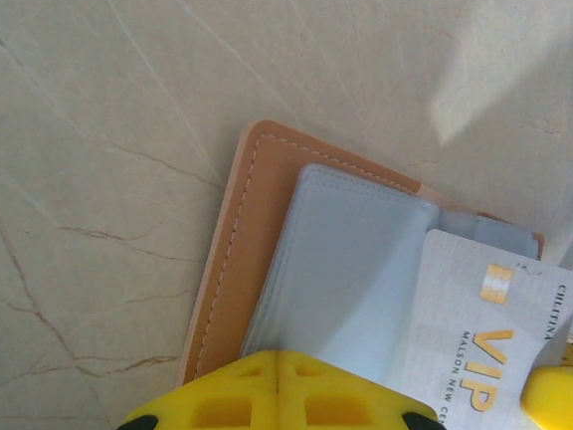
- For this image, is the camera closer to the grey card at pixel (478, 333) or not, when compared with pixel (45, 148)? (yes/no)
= No
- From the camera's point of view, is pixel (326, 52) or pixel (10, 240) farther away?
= pixel (326, 52)
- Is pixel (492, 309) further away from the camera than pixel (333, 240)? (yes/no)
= Yes
